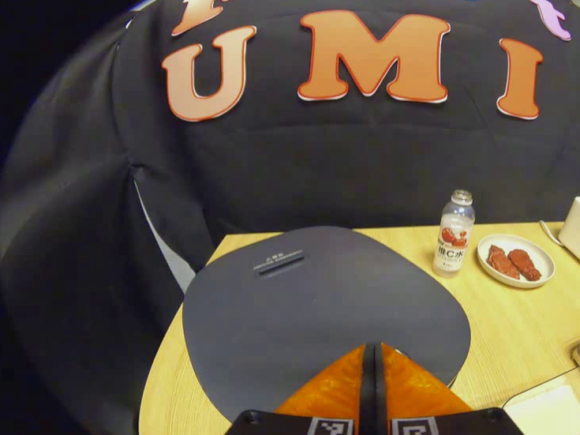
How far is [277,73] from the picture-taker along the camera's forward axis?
0.53 meters

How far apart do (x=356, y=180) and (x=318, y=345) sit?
21.80 inches

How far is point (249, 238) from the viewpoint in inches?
29.16

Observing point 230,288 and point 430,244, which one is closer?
point 230,288

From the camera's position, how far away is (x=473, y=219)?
0.36 metres

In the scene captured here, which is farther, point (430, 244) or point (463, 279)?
point (430, 244)

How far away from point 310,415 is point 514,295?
48.7cm

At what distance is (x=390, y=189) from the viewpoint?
0.63 meters

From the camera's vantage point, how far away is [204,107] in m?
0.63

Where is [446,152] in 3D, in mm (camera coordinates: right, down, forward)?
(382, -201, 533)

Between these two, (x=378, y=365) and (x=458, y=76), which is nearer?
(x=378, y=365)

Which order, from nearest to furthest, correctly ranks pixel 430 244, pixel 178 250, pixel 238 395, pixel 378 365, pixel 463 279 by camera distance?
pixel 378 365, pixel 238 395, pixel 463 279, pixel 430 244, pixel 178 250

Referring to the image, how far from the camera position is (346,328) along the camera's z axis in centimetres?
16.0

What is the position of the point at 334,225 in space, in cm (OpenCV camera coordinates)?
(13.2, 2.6, 73.2)

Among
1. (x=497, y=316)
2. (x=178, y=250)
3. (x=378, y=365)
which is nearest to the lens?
(x=378, y=365)

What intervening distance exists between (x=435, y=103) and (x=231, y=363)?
2.165ft

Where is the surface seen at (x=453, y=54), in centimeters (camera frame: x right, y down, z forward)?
(33.5, -46.8, 39.0)

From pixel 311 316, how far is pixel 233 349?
6.8 centimetres

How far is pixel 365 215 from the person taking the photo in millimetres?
690

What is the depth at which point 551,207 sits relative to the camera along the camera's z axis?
49.2 centimetres

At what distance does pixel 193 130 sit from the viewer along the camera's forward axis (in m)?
0.69

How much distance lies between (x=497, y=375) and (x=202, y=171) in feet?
2.96

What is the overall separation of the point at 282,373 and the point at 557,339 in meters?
0.45
